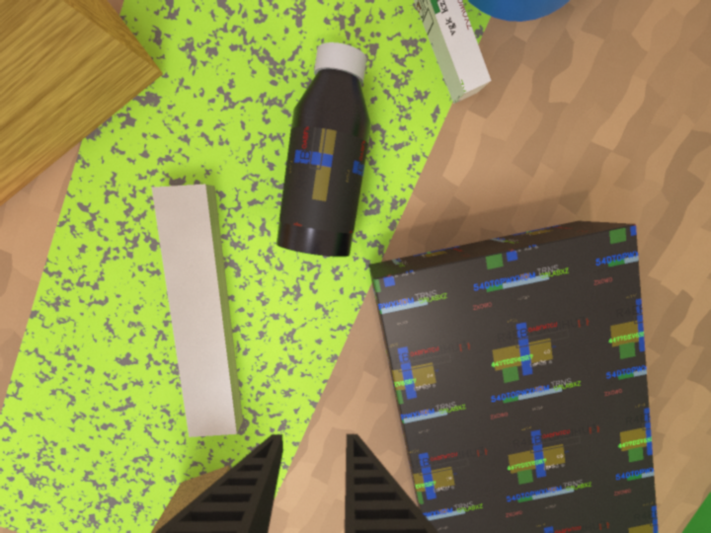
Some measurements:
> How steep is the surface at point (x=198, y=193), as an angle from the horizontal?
Approximately 0°.
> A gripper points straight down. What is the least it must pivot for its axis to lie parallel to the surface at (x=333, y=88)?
Approximately 64°.
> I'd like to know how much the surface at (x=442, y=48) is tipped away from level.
Approximately 89°.
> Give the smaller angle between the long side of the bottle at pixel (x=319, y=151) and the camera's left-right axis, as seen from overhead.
Approximately 81°.
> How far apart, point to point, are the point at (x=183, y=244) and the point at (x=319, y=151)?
Approximately 0.11 m.
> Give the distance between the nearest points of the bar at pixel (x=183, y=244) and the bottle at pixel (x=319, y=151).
Approximately 0.04 m.
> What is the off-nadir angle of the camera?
Approximately 10°.
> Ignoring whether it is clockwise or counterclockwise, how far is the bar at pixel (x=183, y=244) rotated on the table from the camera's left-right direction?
Approximately 87°.
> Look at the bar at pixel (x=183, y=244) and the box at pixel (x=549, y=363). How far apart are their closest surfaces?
Approximately 0.10 m.
